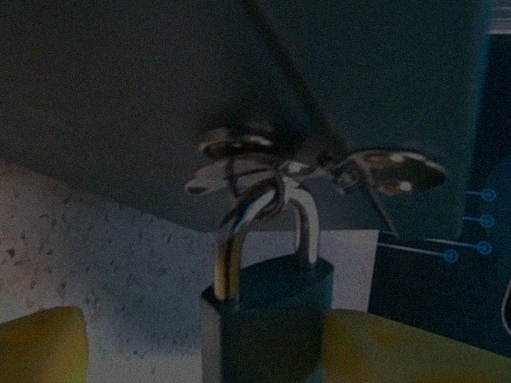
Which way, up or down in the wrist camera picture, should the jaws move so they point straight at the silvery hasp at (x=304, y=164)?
up
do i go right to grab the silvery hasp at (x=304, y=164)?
yep
